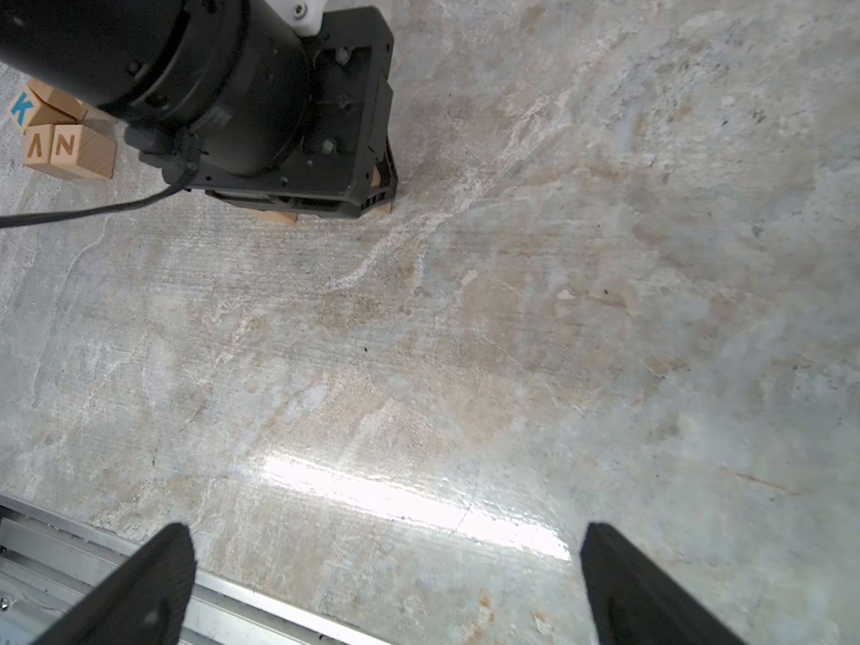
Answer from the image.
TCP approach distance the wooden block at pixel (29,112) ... 29.9 cm
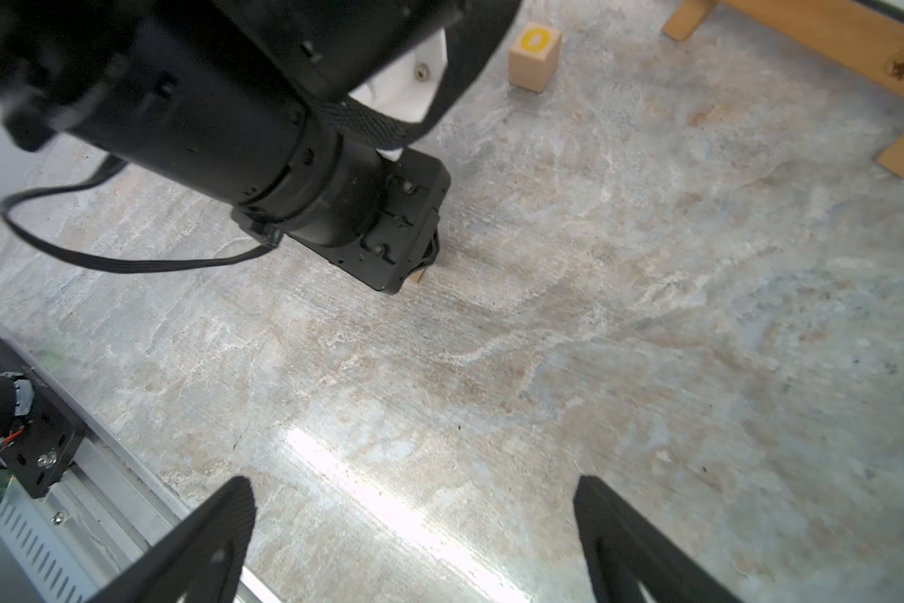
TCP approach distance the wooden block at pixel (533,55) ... 24.4 cm
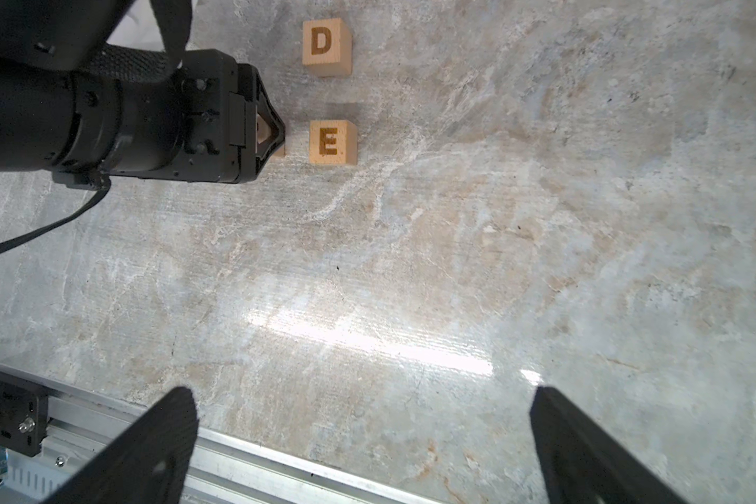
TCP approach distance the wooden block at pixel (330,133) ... 19.0 cm
